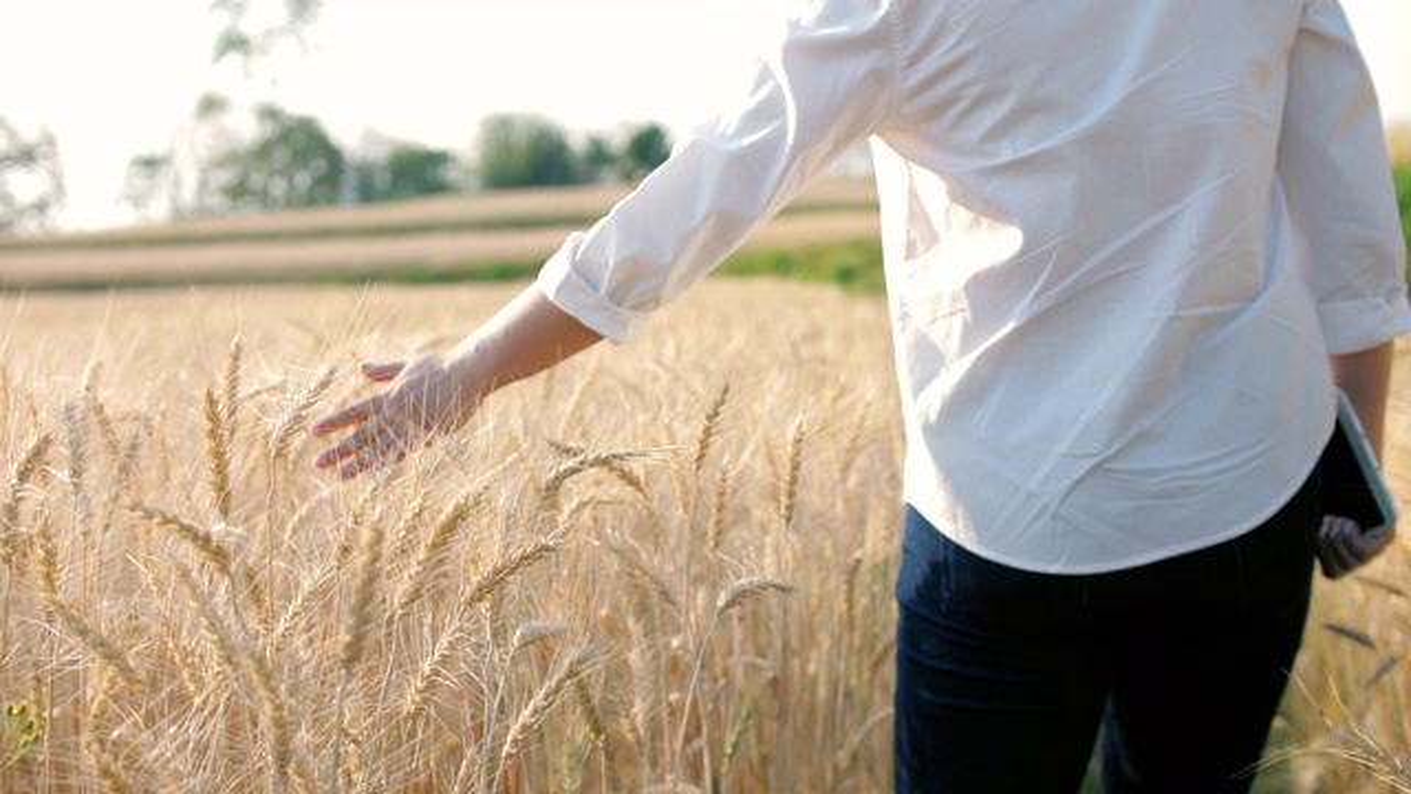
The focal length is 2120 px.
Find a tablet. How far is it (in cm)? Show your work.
Pixel: (1354, 477)
Edges: (1339, 391), (1370, 532)
Size in the image = √((1370 − 1339)² + (532 − 391)²) = 144 px
Actual size ≈ 13.1 cm
Depth = focal length × actual size / size in the image = 2120 × 13.1 / 144 = 192.9 cm
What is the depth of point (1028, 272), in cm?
167.8
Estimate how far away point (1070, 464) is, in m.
1.688
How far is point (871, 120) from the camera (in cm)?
167.8
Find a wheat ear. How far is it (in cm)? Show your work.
Pixel: (217, 453)
Edges: (210, 389), (225, 519)
Size in the image = √((225 − 210)² + (519 − 389)²) = 131 px
Actual size ≈ 10.8 cm
Depth = focal length × actual size / size in the image = 2120 × 10.8 / 131 = 174.8 cm
